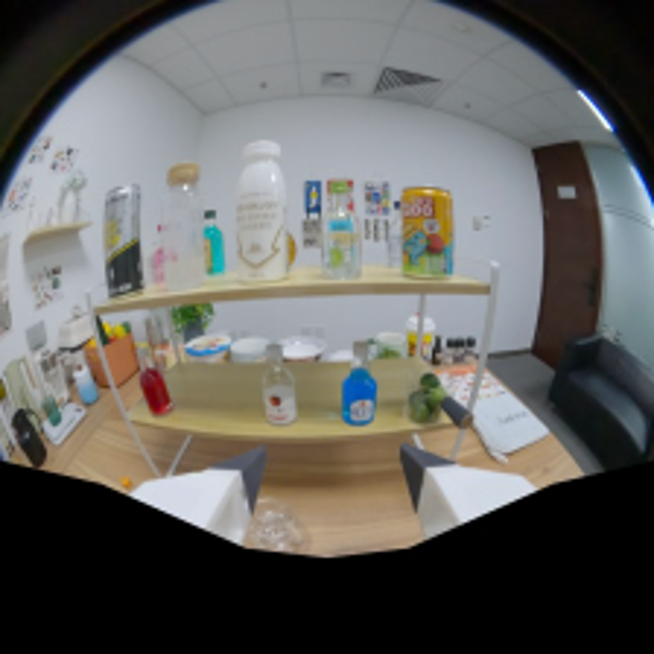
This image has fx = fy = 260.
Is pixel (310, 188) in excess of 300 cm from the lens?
no

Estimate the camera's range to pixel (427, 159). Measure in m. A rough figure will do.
1.74 m

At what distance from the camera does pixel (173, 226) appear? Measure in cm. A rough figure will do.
21 cm

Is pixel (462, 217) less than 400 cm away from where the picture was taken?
yes

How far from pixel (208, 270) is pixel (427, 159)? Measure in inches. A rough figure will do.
88 in

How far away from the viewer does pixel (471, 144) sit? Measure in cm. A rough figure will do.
165 cm

